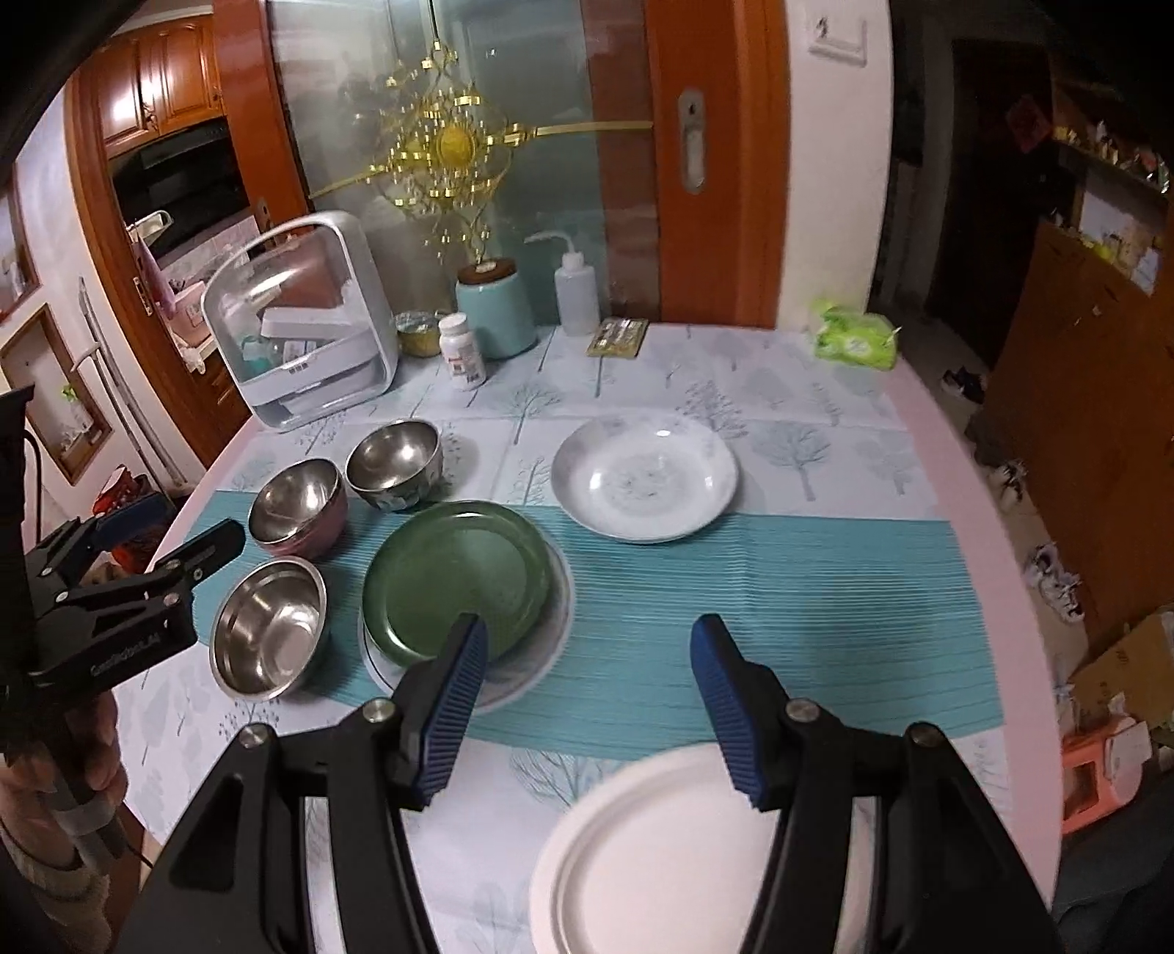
Query: Which way does the green tissue pack at (850,336) travel if it's shoved outward, away from the photo's middle, right or left?
Result: right
Query: Would a gripper entering from the right border of the photo reach the green tissue pack at (850,336) sooner than one entering from the left border?
Result: yes
